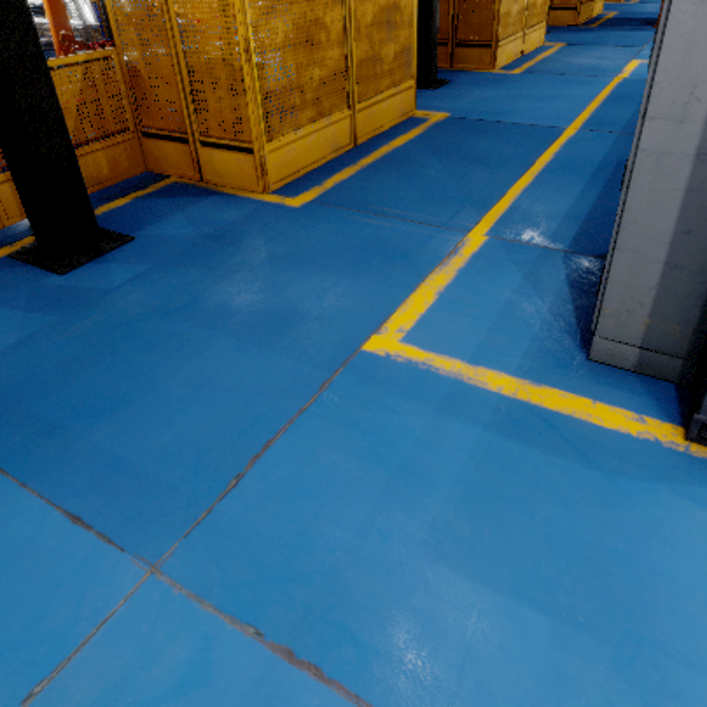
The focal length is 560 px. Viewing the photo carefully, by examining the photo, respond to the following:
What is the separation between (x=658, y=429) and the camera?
3.21 metres

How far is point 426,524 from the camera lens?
280cm

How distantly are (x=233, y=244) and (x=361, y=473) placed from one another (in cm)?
311

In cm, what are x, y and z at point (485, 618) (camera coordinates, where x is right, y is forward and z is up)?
(55, 243, -109)

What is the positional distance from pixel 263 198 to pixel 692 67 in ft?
15.1

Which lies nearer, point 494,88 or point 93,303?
point 93,303

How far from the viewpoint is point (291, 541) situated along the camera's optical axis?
2.75 m

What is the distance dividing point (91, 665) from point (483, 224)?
4.64 meters

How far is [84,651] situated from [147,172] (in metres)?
6.21

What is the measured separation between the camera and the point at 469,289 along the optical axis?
14.8 ft

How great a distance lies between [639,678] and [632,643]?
13cm

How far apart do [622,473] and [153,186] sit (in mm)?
6041

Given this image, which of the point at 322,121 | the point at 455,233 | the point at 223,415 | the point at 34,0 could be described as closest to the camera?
the point at 223,415

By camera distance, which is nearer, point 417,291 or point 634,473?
point 634,473

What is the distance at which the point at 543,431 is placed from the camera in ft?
10.6

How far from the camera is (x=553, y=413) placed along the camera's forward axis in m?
3.35

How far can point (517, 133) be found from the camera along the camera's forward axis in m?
7.89

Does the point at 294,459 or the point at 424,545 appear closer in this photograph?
the point at 424,545

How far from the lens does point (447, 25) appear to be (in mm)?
11716

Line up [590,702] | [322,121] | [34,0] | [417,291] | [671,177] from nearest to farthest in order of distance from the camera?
1. [590,702]
2. [671,177]
3. [417,291]
4. [322,121]
5. [34,0]

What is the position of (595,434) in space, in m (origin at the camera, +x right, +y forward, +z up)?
(1.37, 3.20, -0.44)

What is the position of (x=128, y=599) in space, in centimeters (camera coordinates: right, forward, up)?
(-99, 256, -107)

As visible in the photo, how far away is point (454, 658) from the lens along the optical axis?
231cm
